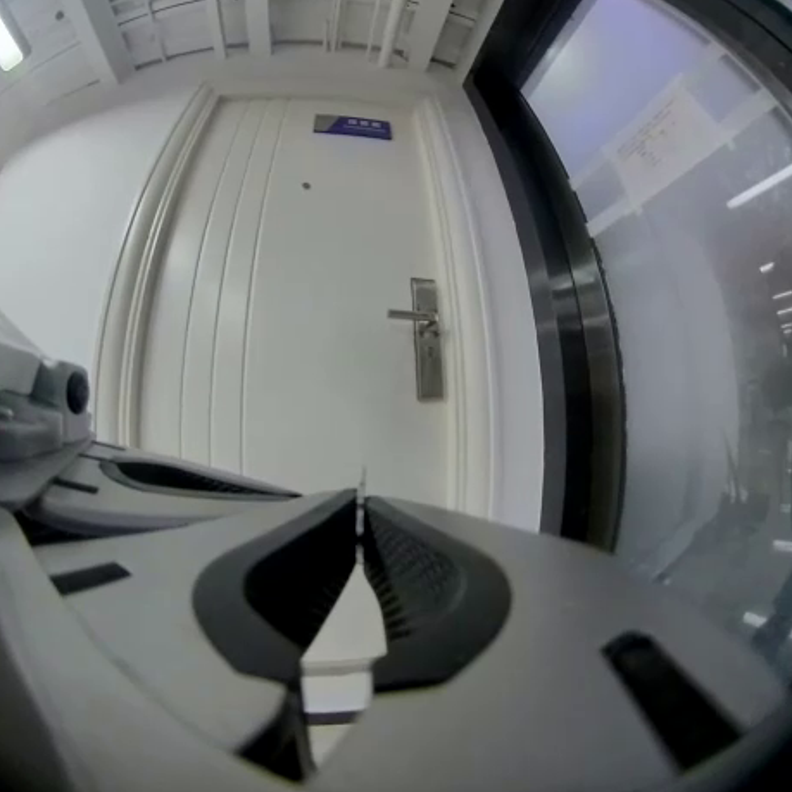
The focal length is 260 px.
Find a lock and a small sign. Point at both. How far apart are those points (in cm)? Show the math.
Lock: at (425, 342), depth ~ 65.5 cm
Small sign: at (351, 128), depth ~ 75.0 cm
Difference across the image ~ 81.3 cm
Depth difference = 75.0 - 65.5 = 9.5 cm
Total distance = sqrt(difference across the image**2 + depth difference**2) = sqrt(81.3**2 + 9.5**2) = 81.9 cm
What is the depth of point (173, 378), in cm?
55.4
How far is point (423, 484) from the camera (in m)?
0.608
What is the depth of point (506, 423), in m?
0.633
